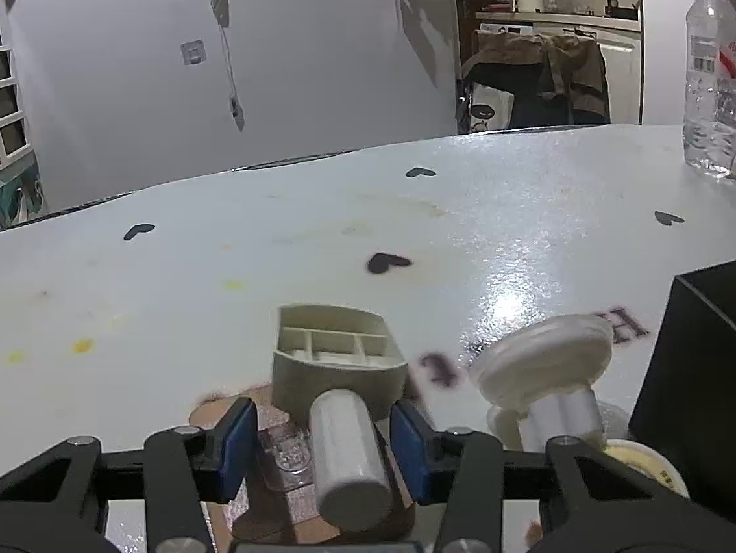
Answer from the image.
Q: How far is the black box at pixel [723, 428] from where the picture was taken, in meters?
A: Looks like 0.103 meters.
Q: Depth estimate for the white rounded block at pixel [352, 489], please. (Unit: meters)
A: 0.108 meters from the camera.
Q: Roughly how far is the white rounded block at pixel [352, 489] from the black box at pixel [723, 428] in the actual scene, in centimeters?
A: About 11.2 centimeters apart.
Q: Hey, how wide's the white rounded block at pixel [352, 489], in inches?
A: The white rounded block at pixel [352, 489]: about 0.7 inches.
